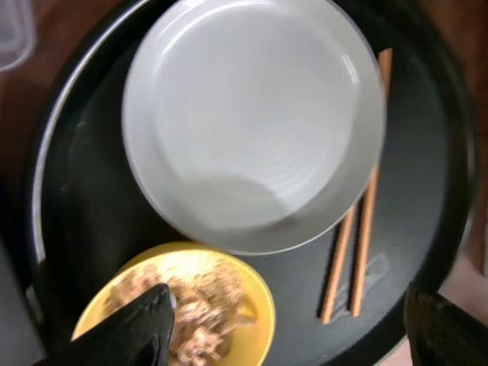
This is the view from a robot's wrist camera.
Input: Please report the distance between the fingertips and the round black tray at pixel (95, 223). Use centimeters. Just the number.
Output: 17.5
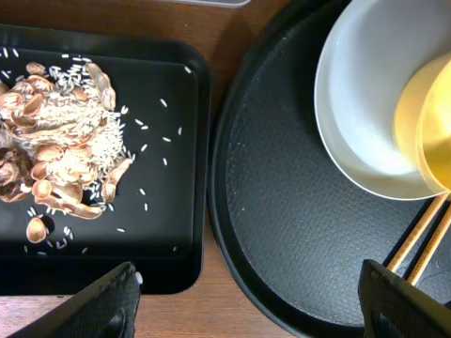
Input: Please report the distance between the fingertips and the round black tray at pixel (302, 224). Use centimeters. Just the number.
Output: 19.5
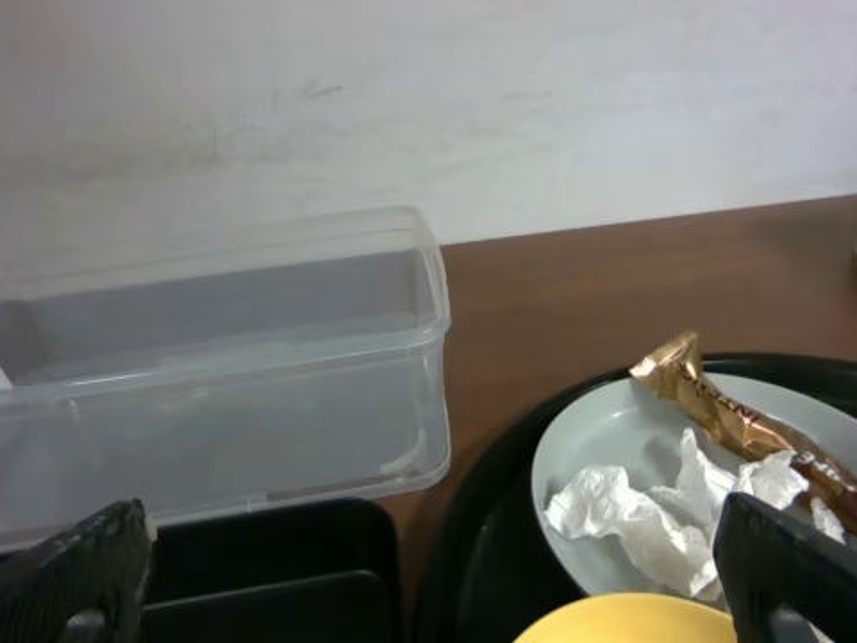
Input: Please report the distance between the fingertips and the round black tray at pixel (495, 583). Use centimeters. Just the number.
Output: 19.8
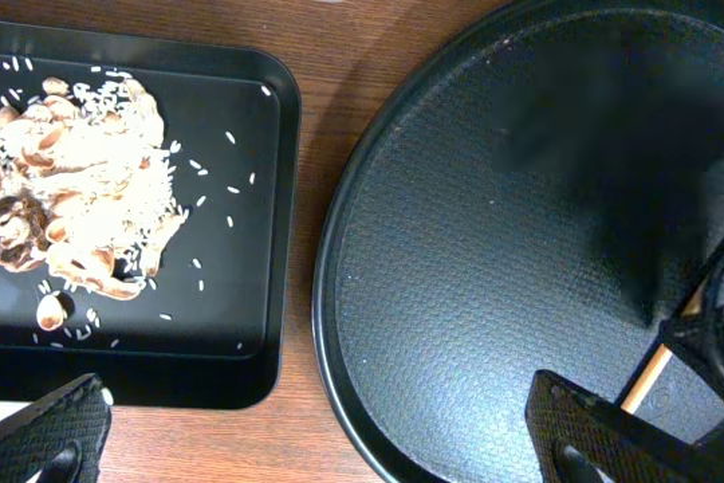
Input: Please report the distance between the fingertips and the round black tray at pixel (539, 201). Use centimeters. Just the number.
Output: 22.7
